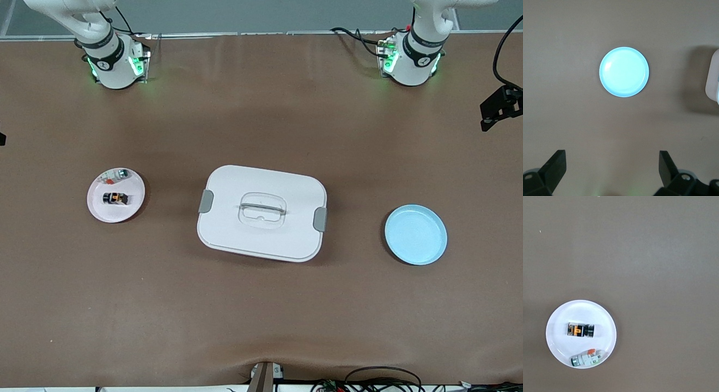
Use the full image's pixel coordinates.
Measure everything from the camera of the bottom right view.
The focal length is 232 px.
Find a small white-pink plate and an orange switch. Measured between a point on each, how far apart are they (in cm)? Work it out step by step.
Small white-pink plate: pixel (557, 348), depth ≈ 62.5 cm
Orange switch: pixel (580, 330), depth ≈ 59.1 cm
Offset in the image plane ≈ 8.4 cm
Depth offset = 62.5 − 59.1 = 3.4 cm
Distance = √(offset in the image plane² + depth offset²) = √(8.4² + 3.4²) = 9.1 cm
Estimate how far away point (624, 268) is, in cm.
58.7
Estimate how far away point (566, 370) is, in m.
0.64
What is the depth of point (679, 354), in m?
0.62
